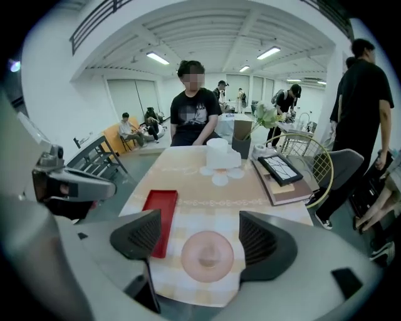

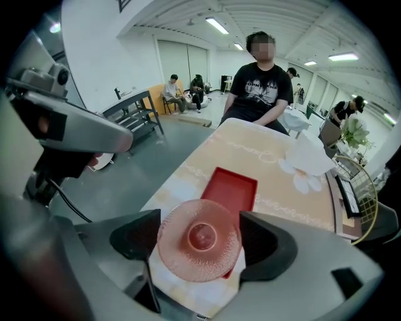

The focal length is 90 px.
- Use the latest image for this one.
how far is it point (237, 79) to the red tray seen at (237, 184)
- 33.1 inches
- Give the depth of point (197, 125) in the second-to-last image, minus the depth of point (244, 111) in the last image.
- 7.2 inches
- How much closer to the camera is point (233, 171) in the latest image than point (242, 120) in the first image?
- 5.9 inches
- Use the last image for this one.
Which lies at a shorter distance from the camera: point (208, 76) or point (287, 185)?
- point (287, 185)
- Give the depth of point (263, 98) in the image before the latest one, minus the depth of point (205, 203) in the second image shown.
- 162.9 inches
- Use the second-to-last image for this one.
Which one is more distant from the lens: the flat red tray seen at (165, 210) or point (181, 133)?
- point (181, 133)
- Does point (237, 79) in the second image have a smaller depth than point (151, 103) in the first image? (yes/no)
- yes
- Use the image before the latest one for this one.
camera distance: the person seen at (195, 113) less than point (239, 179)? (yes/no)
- no
